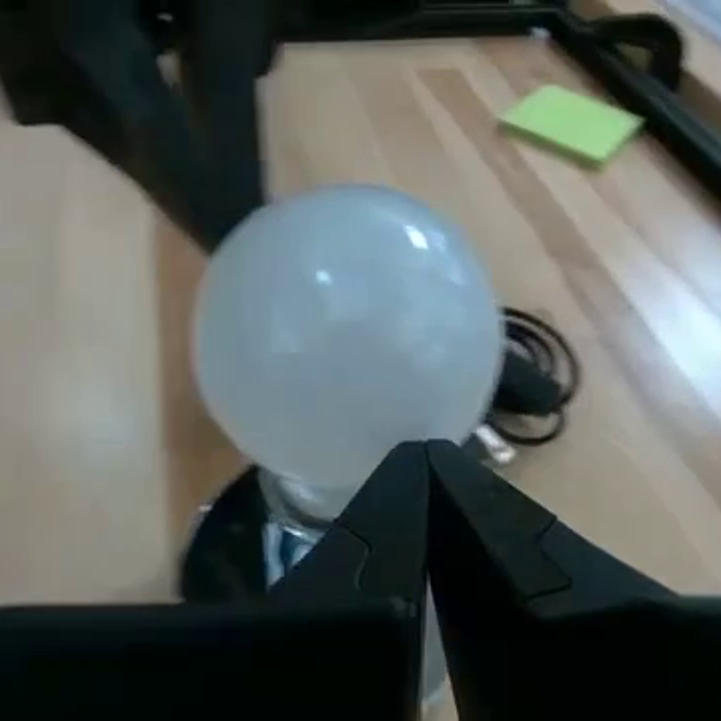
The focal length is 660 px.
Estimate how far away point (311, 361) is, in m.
0.117
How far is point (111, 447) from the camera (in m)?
0.250
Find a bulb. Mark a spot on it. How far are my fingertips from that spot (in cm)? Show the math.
Where the fingertips would meet: pixel (445, 476), depth: about 10.9 cm
Bulb: pixel (347, 317), depth: about 11.6 cm
Forward = object depth - fingertip depth = 11.6 - 10.9 = 0.7 cm
Right of the fingertips: about -1.6 cm
Down from the fingertips: about -2.7 cm
Distance = sqrt(forward^2 + right^2 + down^2) = sqrt(0.7^2 + (-1.6)^2 + (-2.7)^2) = 3.2 cm
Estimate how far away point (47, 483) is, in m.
0.237
